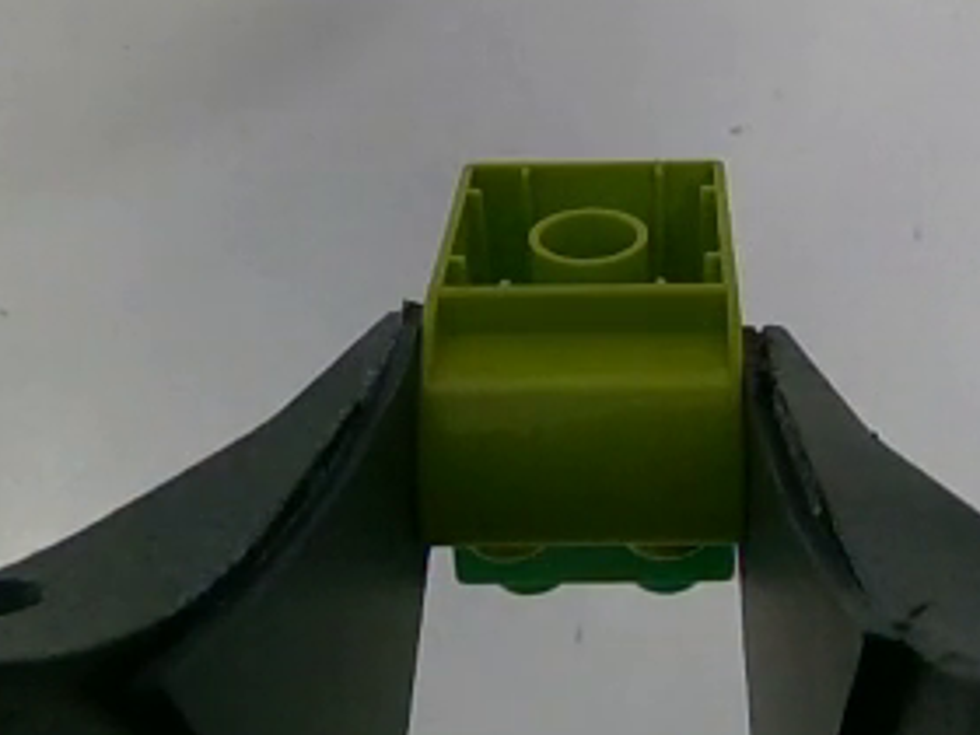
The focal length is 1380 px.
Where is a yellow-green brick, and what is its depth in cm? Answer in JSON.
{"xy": [579, 330], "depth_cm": 13.6}
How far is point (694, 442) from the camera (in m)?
0.13
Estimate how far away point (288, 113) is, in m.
0.31
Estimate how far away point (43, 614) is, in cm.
7.0
